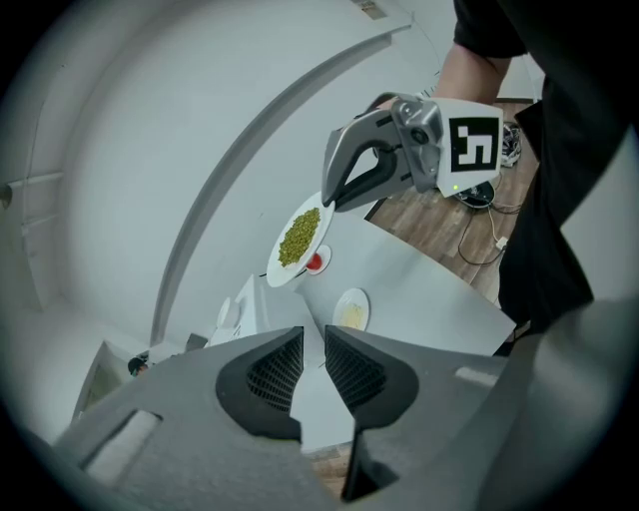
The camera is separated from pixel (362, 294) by 45 centimetres.
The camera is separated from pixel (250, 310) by 39 centimetres.
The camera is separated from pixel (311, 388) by 41 centimetres.
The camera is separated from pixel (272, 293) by 51 centimetres.
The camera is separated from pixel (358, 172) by 137 centimetres.
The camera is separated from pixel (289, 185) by 124 centimetres.
